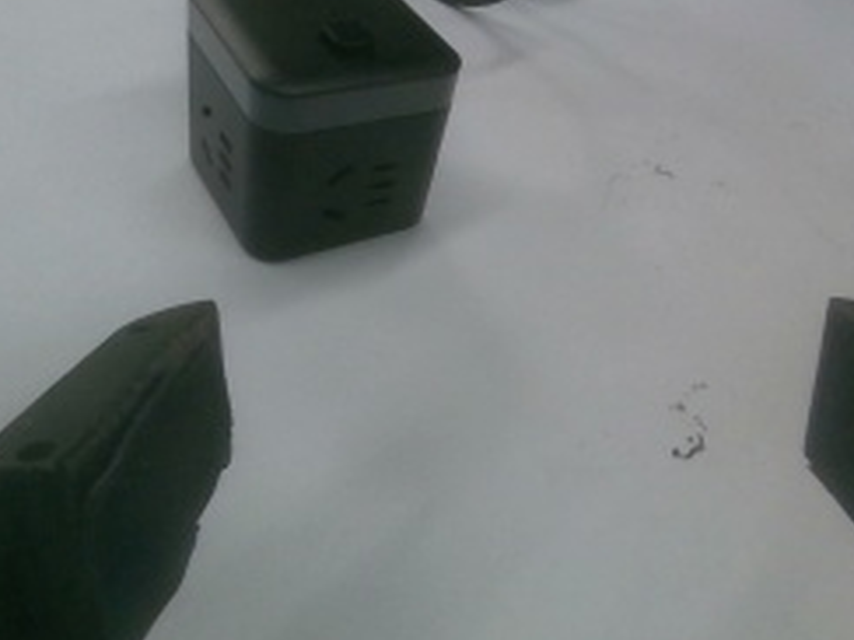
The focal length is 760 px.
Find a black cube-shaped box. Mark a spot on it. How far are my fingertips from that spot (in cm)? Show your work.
Where the fingertips would meet: at (509, 344), depth ≈ 11.4 cm
Black cube-shaped box: at (323, 71), depth ≈ 18.5 cm
Ahead = object depth - fingertip depth = 18.5 - 11.4 = 7.1 cm
Right of the fingertips ≈ -3.9 cm
Down from the fingertips ≈ -6.2 cm
Distance = sqrt(ahead^2 + right^2 + down^2) = sqrt(7.1^2 + (-3.9)^2 + (-6.2)^2) = 10.2 cm
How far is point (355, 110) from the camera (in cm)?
19.1
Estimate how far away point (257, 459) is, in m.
0.173
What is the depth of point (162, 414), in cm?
7.5
